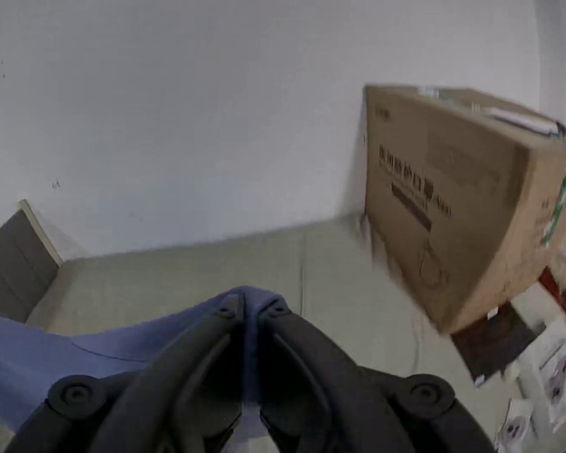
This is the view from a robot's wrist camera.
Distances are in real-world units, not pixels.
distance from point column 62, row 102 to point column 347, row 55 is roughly one hundred centimetres
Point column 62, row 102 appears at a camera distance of fifty-two centimetres.
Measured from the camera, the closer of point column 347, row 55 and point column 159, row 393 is point column 159, row 393.
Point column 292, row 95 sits sixty-nine centimetres from the camera.
